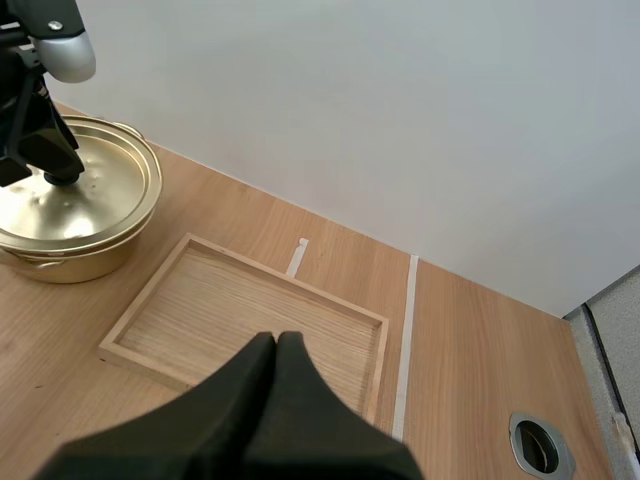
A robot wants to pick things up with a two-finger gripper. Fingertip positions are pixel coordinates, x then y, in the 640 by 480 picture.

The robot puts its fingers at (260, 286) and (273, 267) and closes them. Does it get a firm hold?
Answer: Yes

